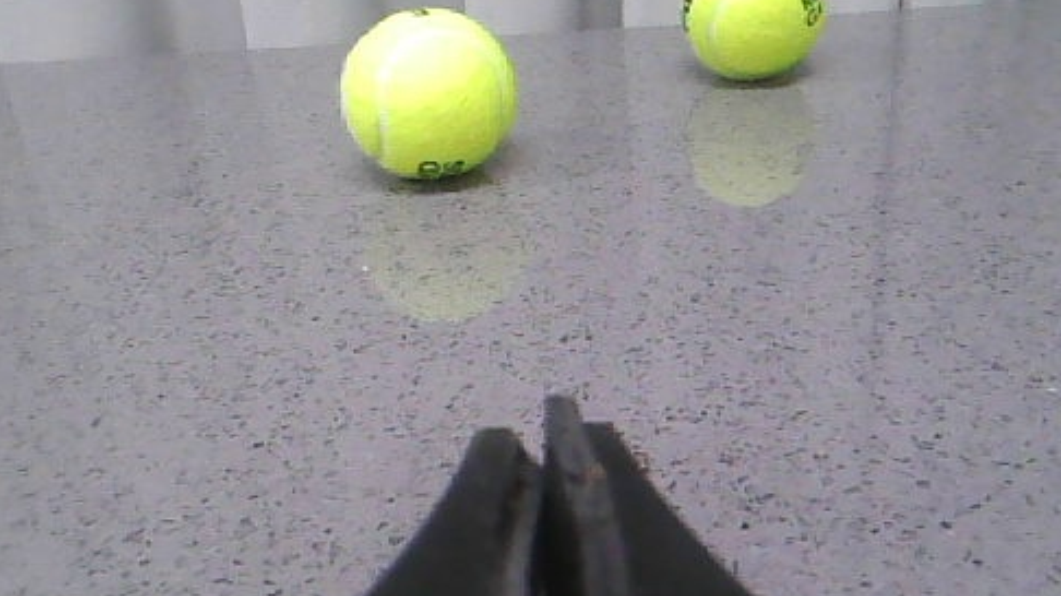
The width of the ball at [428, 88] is 7.1cm.
